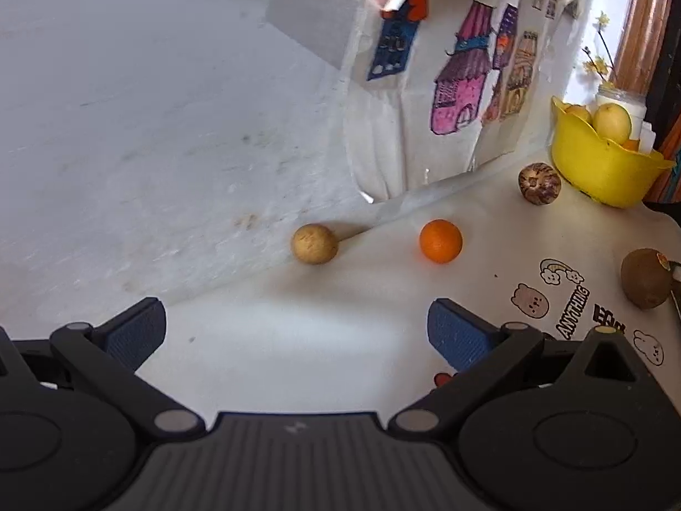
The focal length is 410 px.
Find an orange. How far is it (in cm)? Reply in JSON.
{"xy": [438, 239], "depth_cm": 28.4}
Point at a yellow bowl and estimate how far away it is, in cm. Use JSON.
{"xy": [617, 176], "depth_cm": 41.8}
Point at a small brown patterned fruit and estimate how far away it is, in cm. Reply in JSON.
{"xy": [540, 181], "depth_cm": 40.5}
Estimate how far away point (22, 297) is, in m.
0.15
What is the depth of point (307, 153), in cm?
23.1
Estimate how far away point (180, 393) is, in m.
0.17
